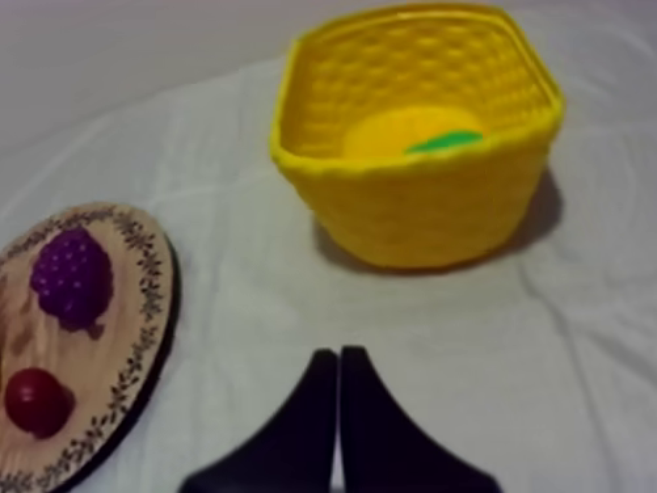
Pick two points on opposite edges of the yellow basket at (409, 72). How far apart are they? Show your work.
True size: about 16.5 cm
Edges: (272, 135), (554, 135)
Size in pixels = 554 - 272 = 282 px
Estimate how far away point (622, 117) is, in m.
0.415
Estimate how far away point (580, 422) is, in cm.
25.2
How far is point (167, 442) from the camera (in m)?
0.292
